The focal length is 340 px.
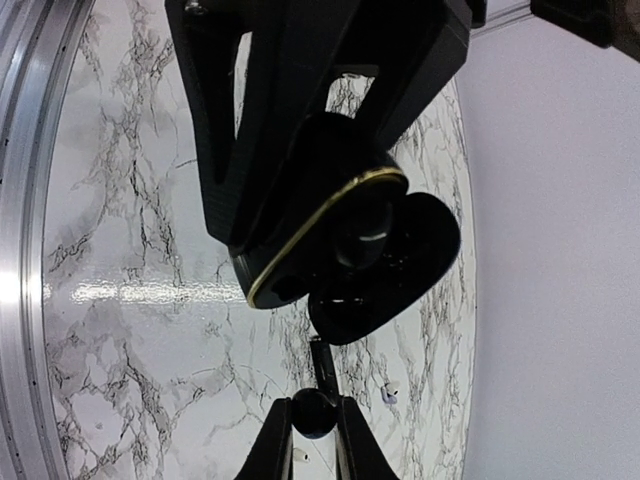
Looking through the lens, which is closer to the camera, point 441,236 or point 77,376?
point 441,236

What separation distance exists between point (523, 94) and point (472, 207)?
28.1 cm

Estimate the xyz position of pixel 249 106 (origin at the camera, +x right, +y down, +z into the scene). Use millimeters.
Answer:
(-13, -27, 66)

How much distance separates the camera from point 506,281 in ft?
2.071

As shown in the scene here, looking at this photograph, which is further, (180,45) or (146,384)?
(146,384)

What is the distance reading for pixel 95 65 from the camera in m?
0.232

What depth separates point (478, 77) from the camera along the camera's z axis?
68.5cm

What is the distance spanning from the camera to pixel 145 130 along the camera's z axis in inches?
10.38

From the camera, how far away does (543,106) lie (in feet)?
1.871

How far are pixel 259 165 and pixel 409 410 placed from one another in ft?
1.703

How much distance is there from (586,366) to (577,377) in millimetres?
28

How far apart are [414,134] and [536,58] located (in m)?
0.391

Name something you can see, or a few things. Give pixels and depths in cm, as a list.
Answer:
- charging case (300, 250): 7.5 cm
- black earbud (314, 412): 8.5 cm

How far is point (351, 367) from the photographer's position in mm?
398

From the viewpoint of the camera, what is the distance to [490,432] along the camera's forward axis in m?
0.610

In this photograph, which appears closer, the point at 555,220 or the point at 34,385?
the point at 34,385

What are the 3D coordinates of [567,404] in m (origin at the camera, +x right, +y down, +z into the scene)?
(0.505, 0.329, 0.494)

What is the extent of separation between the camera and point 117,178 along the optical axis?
0.247 m
